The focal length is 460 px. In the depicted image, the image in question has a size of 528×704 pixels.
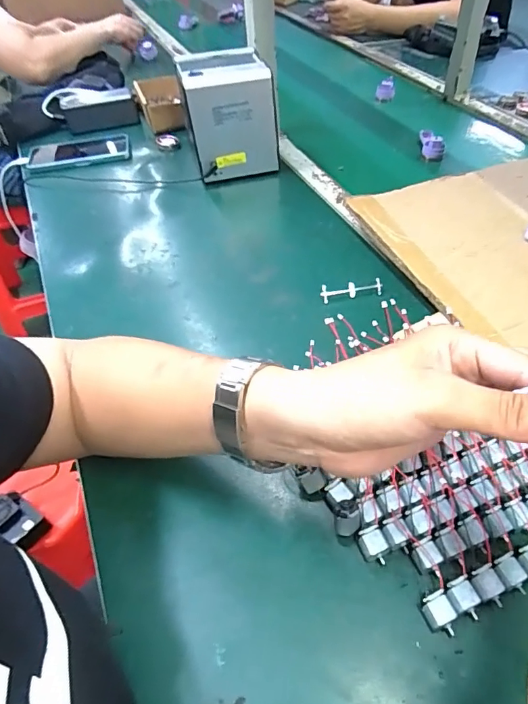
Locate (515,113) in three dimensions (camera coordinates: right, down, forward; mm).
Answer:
(520, -489, 913)

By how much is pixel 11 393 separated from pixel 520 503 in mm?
368

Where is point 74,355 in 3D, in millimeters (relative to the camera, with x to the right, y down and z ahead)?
(-141, 4, 364)

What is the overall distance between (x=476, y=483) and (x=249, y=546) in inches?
7.34

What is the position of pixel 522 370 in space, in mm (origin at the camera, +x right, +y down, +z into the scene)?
(128, 10, 213)

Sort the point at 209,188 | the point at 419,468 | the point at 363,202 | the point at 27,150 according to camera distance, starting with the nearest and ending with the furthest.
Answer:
the point at 419,468, the point at 363,202, the point at 209,188, the point at 27,150

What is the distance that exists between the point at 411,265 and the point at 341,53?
111.0 centimetres

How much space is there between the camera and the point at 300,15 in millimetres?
1498

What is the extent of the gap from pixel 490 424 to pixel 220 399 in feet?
0.48

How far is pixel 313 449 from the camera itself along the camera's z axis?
0.780ft

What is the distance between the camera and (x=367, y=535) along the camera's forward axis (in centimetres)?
33.0

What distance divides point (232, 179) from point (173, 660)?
642mm

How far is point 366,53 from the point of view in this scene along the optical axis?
4.176ft

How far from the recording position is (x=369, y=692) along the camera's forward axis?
28.1 cm

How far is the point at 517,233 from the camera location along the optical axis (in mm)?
545

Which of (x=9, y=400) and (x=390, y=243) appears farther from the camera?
(x=390, y=243)

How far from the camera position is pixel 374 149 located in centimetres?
88.9

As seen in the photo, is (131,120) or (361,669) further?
(131,120)

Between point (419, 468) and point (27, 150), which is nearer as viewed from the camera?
point (419, 468)

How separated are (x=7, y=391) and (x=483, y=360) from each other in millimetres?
283

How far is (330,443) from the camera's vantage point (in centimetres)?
22.6

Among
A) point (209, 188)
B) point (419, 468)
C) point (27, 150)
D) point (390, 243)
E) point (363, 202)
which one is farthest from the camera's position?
point (27, 150)

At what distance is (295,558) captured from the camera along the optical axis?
1.143 feet
